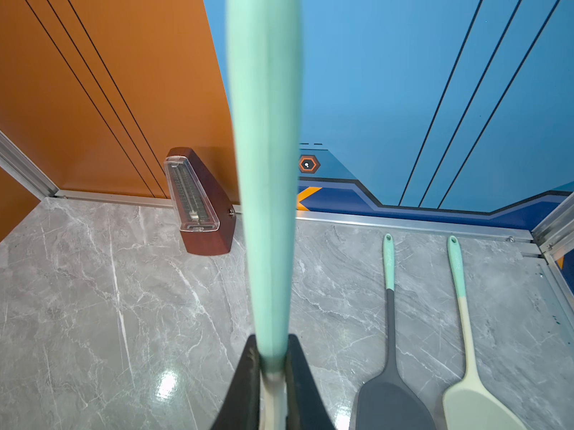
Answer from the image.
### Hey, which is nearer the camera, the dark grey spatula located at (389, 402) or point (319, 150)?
The dark grey spatula located at (389, 402)

